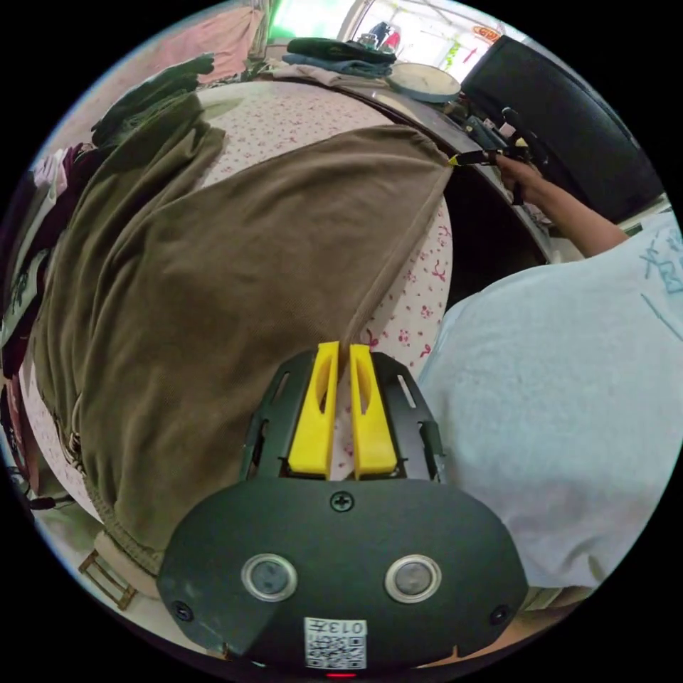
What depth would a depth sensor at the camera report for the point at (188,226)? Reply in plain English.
Looks like 16.8 cm.
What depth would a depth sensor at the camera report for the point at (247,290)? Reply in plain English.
Looks like 18.6 cm.
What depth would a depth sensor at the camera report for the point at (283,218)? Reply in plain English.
Looks like 20.6 cm.
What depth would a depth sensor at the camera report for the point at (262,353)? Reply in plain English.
Looks like 18.4 cm.
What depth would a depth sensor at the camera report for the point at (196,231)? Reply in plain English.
Looks like 17.3 cm.
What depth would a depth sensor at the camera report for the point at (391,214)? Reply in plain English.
Looks like 24.7 cm.
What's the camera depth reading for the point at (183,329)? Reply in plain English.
The depth is 16.3 cm.
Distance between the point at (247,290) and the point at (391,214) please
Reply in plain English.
Somewhere around 22.1 cm.
